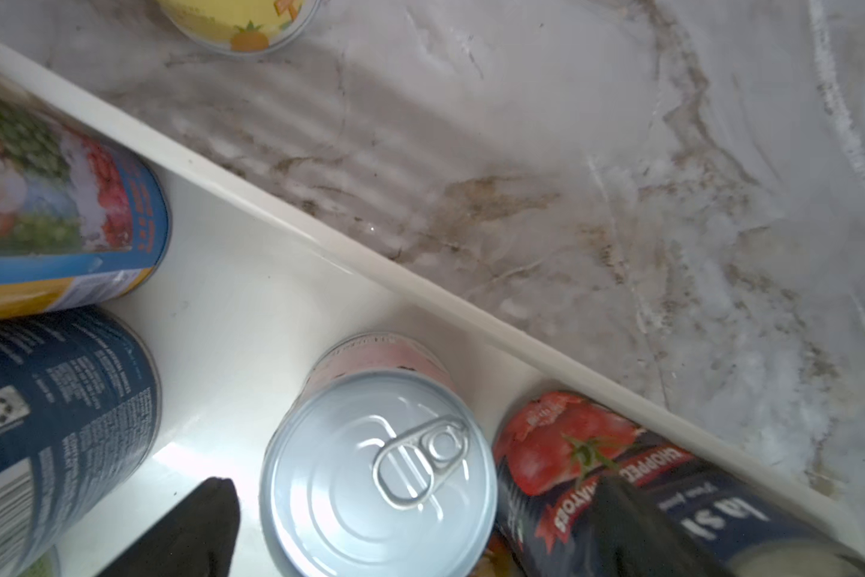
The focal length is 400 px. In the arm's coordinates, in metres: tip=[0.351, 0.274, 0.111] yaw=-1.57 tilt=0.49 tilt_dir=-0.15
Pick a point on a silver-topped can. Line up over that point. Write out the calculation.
Silver-topped can: at (380, 492)
Where the gripper would land: (411, 439)
Error right in the picture ≈ -0.010 m
Error up in the picture ≈ -0.015 m
Picture right, in the arm's axes = (cos(yaw), sin(yaw)) = (cos(-1.57), sin(-1.57)) = (0.001, -1.000)
Picture up, in the arm's axes = (-sin(yaw), cos(yaw)) = (1.000, 0.001)
Move = error right × picture right + error up × picture up = -0.010 × (0.001, -1.000) + (-0.015) × (1.000, 0.001) = (-0.015, 0.010) m
New position = tip + move = (0.351, 0.274) + (-0.015, 0.010) = (0.336, 0.284) m
Length of the move = √((-0.015)² + 0.010²) = 0.018 m
Lined up to begin with (within 0.02 m)? 0.018 < 0.02, so yes
